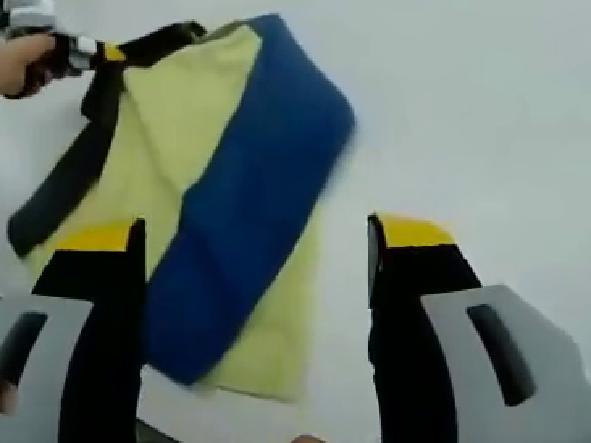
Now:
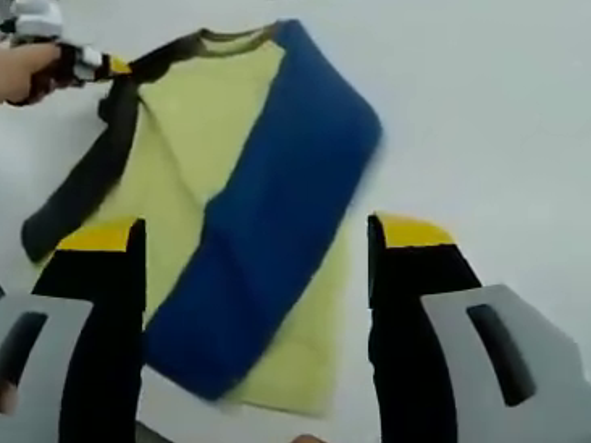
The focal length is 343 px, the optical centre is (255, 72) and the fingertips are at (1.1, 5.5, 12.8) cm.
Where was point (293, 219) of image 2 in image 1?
[266, 207]
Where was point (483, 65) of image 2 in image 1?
[458, 57]
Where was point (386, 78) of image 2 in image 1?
[361, 70]
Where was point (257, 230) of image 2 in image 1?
[232, 218]
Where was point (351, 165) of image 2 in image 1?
[324, 155]
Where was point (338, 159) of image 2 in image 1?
[312, 149]
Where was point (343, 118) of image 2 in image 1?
[318, 109]
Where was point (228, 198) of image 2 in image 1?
[205, 187]
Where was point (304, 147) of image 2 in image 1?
[279, 137]
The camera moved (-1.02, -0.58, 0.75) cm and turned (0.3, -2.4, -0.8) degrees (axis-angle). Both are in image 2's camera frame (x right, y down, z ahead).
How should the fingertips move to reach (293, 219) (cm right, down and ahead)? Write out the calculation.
Match in image 1: (266, 207)
Lens distortion: too large to triangulate
Depth ≈ 23.6 cm
Right of the camera ≈ 2.8 cm
Down from the camera ≈ 10.8 cm
Offset = (right, down, depth) - fingertips = (2.8, 10.8, 23.6) - (1.1, 5.5, 12.8) = (1.7, 5.3, 10.8) cm
If I closed now, would that point be between the fingertips? no
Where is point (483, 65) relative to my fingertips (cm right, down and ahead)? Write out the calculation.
Match in image 1: (458, 57)
Lens distortion: too large to triangulate
Depth ≈ 27.9 cm
Right of the camera ≈ 22.2 cm
Down from the camera ≈ -0.7 cm
Offset = (right, down, depth) - fingertips = (22.2, -0.7, 27.9) - (1.1, 5.5, 12.8) = (21.1, -6.2, 15.1) cm
If I closed now, would that point be between the fingertips? no
